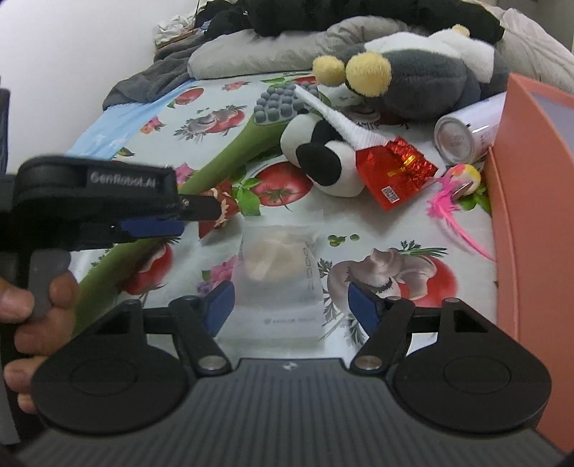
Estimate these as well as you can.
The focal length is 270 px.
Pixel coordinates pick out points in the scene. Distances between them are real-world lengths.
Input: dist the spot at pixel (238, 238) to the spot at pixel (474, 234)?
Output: 219 millimetres
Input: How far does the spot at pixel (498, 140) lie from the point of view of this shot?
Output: 198 millimetres or so.
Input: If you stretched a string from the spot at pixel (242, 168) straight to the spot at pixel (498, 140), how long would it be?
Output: About 289 millimetres.
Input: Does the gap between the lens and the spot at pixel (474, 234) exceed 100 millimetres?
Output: Yes.
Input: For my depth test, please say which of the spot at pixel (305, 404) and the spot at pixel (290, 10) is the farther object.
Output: Farther: the spot at pixel (290, 10)
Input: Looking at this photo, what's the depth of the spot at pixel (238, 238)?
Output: It's 245 millimetres away.
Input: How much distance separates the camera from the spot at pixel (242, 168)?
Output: I'd say 310 millimetres.
